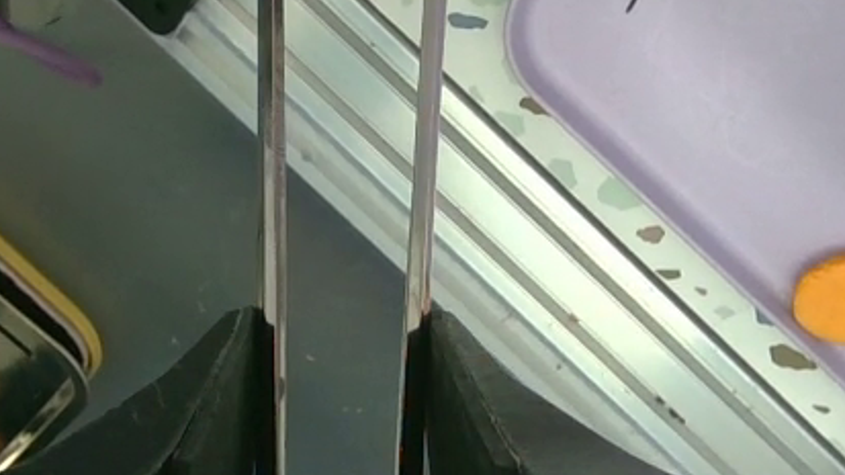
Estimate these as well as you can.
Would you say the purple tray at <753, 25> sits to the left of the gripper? no
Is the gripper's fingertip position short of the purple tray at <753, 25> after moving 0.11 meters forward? yes
